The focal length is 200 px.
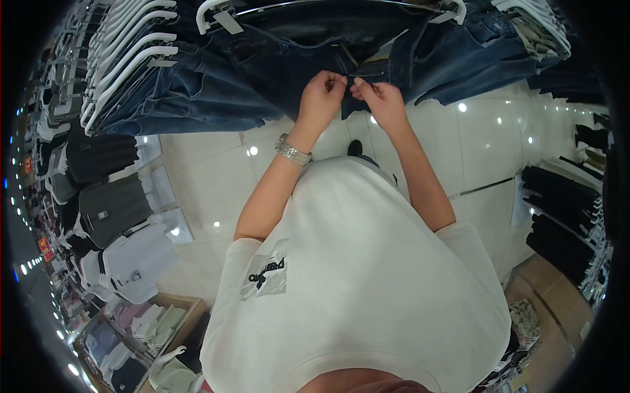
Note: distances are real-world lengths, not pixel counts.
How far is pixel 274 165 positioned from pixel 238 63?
206mm

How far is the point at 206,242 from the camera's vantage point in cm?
178.6

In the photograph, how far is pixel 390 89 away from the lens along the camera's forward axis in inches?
11.28

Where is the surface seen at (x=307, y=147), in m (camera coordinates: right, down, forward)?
(-0.012, -0.078, 0.342)

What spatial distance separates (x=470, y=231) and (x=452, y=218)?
0.06 metres

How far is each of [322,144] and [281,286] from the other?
4.627 feet

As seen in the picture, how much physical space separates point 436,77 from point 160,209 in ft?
8.34

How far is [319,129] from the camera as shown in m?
0.33

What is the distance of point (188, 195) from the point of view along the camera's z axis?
66.95 inches

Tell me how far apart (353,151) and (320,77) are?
3.792 feet

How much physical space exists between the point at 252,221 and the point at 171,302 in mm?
2866

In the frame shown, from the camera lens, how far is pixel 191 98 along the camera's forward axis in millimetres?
356

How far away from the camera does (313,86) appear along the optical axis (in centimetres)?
31.8

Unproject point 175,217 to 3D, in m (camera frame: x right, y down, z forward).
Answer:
(-1.457, 0.252, 1.733)

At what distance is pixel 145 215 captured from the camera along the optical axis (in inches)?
50.05

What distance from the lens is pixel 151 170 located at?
1592mm

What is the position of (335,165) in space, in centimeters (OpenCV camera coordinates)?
(4.1, -5.4, 39.6)

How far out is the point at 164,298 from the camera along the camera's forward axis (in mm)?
1860
